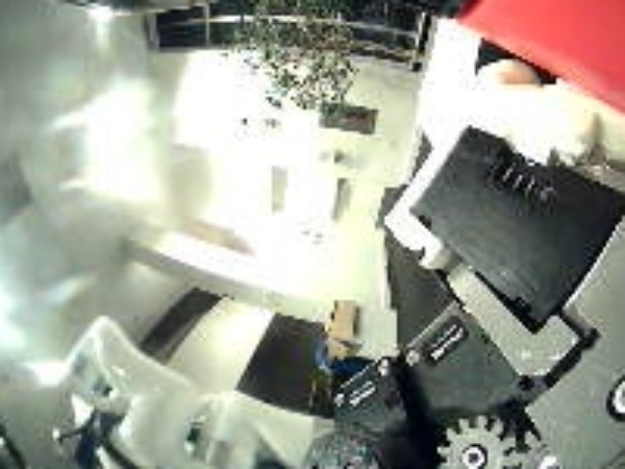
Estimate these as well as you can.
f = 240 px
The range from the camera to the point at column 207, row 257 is 3.526 m.
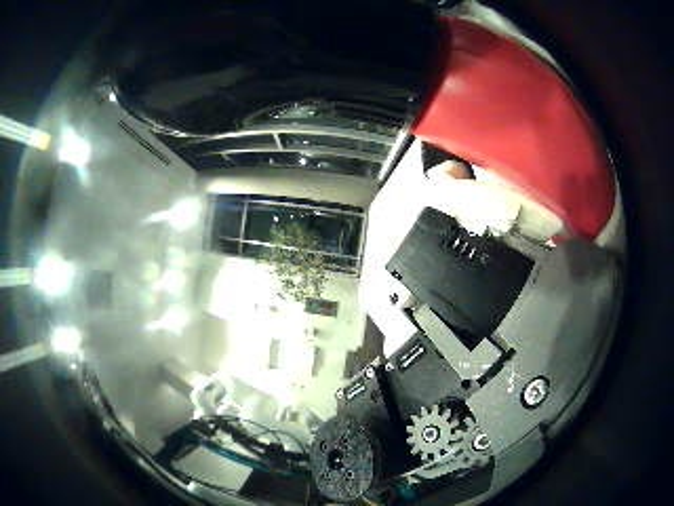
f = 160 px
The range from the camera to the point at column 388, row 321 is 0.688 m.
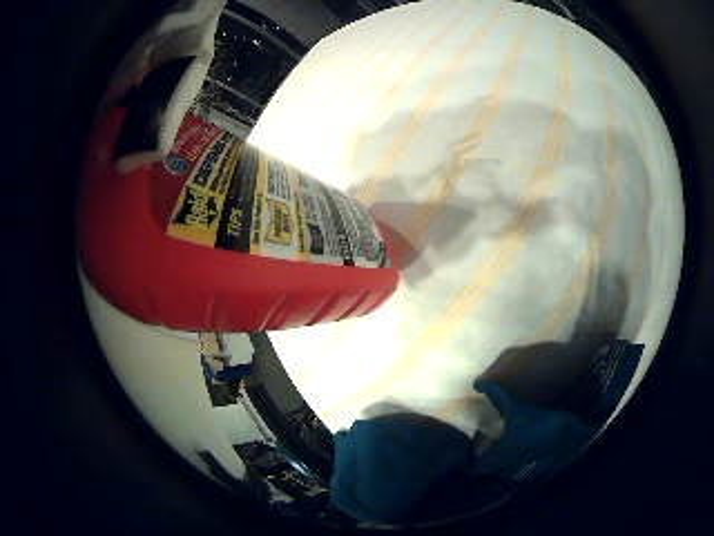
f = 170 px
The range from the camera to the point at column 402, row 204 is 0.151 m.
